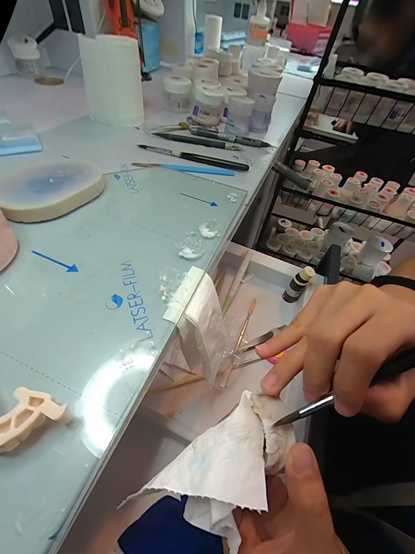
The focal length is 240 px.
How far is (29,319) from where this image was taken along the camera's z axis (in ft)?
0.571

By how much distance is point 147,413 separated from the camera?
27.5cm

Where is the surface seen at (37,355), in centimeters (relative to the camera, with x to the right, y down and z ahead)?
(-11.1, 5.1, 15.9)

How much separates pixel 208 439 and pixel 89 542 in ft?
0.558

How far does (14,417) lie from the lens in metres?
0.120

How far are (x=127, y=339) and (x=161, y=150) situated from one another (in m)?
0.293

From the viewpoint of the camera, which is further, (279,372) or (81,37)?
(81,37)

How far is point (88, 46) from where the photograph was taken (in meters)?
0.338

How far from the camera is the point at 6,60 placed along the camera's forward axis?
52.0 cm

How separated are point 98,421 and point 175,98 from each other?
531 millimetres

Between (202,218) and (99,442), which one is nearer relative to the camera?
(99,442)

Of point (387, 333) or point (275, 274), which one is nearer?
point (387, 333)

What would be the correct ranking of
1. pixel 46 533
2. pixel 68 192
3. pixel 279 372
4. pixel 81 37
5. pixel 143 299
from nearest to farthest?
1. pixel 46 533
2. pixel 279 372
3. pixel 143 299
4. pixel 68 192
5. pixel 81 37

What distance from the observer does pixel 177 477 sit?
0.443 ft

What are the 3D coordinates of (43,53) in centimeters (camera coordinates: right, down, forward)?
(-40.0, -54.4, 59.4)

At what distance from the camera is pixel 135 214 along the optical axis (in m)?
0.259

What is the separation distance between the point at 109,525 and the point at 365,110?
32.77 inches

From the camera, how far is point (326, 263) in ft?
1.409

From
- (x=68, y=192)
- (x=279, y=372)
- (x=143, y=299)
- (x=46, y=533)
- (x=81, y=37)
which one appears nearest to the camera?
(x=46, y=533)

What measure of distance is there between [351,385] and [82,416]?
0.149 m

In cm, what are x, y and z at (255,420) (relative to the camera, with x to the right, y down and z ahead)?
(3.1, 9.2, 15.7)

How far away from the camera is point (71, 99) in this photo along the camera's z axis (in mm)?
506

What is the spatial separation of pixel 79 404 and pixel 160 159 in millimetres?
313
